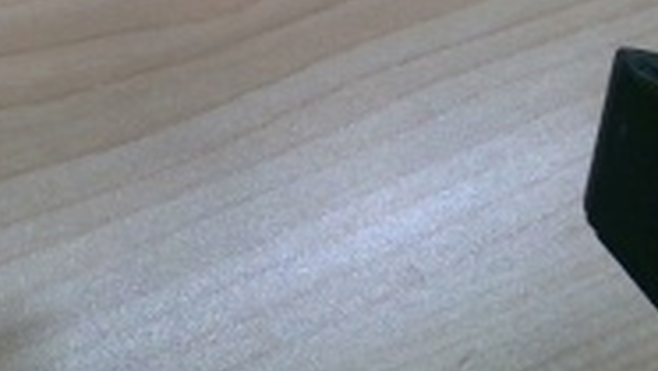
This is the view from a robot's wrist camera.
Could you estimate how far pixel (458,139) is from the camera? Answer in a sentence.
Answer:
It's roughly 15.6 centimetres from the lens.
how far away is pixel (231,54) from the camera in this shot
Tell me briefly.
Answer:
Looks like 15.5 centimetres.
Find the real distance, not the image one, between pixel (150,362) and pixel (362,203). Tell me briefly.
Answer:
approx 4.8 centimetres
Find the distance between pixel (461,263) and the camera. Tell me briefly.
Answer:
Close to 14.3 centimetres.
